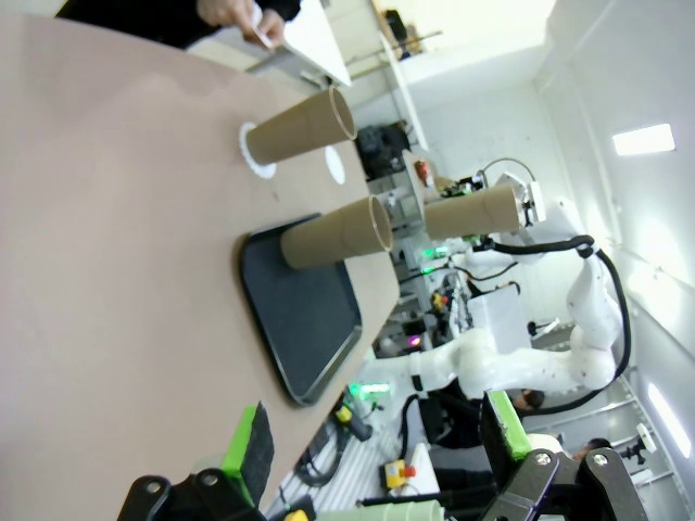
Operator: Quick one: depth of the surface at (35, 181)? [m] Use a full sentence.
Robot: The surface at (35, 181) lies at roughly 0.253 m from the camera.
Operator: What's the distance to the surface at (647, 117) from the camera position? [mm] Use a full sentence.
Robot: From where the picture was taken, the surface at (647, 117) is about 2313 mm away.
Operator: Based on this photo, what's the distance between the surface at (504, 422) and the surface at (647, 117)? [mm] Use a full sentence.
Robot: The Euclidean distance from the surface at (504, 422) to the surface at (647, 117) measures 3421 mm.
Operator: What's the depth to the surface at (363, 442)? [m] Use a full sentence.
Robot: The surface at (363, 442) lies at roughly 1.041 m from the camera.
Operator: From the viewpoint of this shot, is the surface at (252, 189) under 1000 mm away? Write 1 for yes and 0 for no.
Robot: 1
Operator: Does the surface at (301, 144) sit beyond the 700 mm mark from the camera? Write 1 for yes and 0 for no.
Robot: 0
